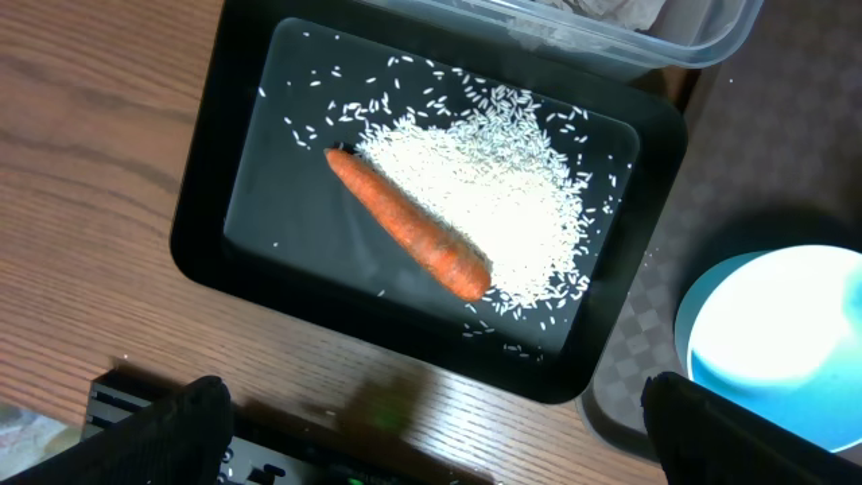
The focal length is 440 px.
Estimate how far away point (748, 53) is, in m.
0.26
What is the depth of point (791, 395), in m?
0.27
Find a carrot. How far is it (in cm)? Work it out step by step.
Position in the image: (445, 255)
Edge pixels: (330, 150), (484, 292)
Apparent size = √((484 − 330)² + (292 − 150)²) = 209 px
Real size ≈ 13.3 cm
Distance = focal length × real size ÷ apparent size = 440 × 13.3 ÷ 209 = 28.0 cm
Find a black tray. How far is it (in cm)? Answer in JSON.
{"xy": [229, 256], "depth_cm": 30.4}
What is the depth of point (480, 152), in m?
0.28
